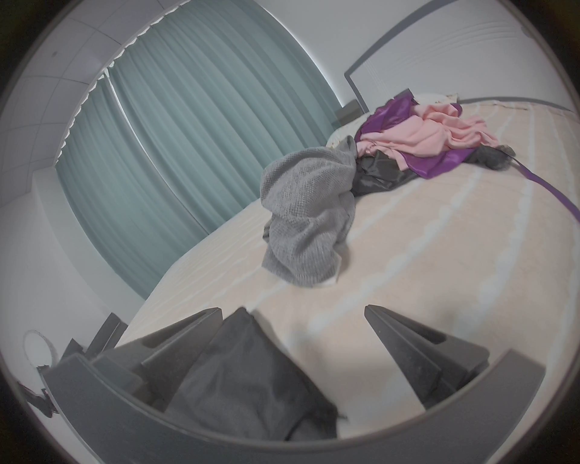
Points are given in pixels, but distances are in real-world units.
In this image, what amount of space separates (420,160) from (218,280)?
44.1 cm

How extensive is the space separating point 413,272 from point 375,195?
0.162m

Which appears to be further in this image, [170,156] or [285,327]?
[170,156]

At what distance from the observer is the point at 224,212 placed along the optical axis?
1.418 metres

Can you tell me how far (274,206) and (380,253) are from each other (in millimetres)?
128

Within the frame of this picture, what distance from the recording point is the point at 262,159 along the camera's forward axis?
1.283 m

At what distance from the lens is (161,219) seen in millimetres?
1367

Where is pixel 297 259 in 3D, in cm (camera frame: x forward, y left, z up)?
(13.7, -0.7, -2.5)

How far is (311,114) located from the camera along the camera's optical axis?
119.9 centimetres

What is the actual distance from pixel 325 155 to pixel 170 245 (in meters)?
1.898

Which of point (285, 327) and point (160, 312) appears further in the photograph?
point (160, 312)

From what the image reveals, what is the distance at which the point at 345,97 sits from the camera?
106.7 centimetres

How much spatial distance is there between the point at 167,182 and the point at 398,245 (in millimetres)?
1742

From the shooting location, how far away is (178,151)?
1.136m

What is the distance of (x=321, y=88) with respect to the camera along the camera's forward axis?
110.5cm

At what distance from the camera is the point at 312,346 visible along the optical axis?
10.8 cm

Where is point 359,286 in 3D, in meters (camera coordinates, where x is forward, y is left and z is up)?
(0.130, -0.064, -0.049)

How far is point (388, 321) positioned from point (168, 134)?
1.769m

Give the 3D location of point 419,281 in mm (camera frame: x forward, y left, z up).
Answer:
(98, -102, -39)

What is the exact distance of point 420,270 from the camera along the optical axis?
4.10 inches

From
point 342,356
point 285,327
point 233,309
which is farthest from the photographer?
point 233,309

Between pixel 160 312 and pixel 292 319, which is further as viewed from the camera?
pixel 160 312

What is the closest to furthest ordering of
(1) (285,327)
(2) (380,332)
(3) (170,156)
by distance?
(2) (380,332) → (1) (285,327) → (3) (170,156)
